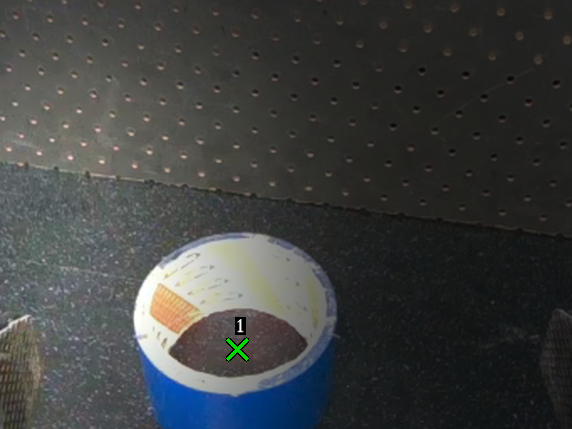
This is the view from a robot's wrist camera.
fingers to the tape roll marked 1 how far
0.189 metres
